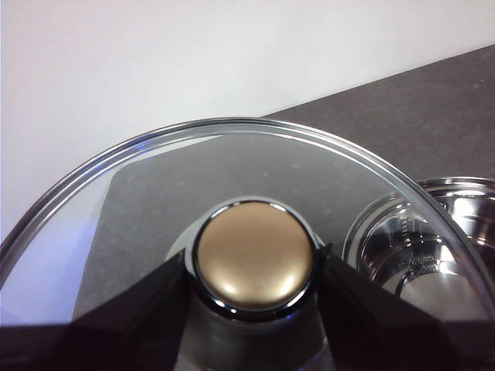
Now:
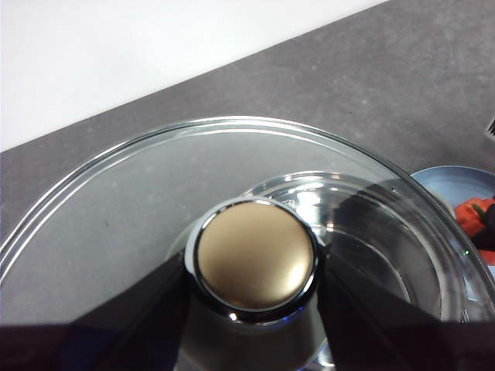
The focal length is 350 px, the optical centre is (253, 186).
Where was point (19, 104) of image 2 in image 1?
[205, 103]
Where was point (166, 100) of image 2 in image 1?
[319, 108]
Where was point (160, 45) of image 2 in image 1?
[322, 60]
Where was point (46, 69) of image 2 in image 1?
[229, 76]
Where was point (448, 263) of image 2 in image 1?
out of view
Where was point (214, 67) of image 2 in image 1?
[368, 82]
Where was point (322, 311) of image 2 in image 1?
on the gripper
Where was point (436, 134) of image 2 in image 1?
out of view
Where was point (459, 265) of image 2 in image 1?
out of view
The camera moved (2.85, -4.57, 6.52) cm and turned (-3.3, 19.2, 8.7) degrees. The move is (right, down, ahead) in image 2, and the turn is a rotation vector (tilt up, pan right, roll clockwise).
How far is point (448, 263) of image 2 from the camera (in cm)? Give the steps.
In image 1: out of view, so can't triangulate
Depth ≈ 15.1 cm
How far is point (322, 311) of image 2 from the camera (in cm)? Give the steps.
In image 1: it moves with the camera, so can't triangulate
Depth ≈ 11.4 cm
